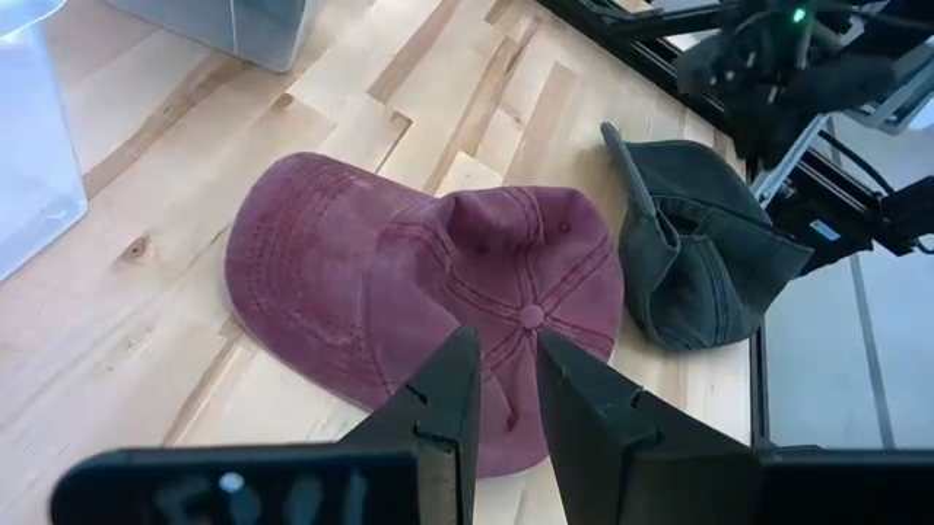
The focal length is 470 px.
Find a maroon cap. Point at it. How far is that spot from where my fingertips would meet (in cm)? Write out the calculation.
Where the fingertips would meet: at (514, 352), depth: about 11.0 cm
Maroon cap: at (425, 293), depth: about 27.7 cm
Forward = object depth - fingertip depth = 27.7 - 11.0 = 16.7 cm
Right of the fingertips: about -3.7 cm
Down from the fingertips: about -0.5 cm
Distance = sqrt(forward^2 + right^2 + down^2) = sqrt(16.7^2 + (-3.7)^2 + (-0.5)^2) = 17.1 cm
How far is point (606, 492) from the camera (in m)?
0.068
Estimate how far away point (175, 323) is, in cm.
25.6
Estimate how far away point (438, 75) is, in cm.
45.1
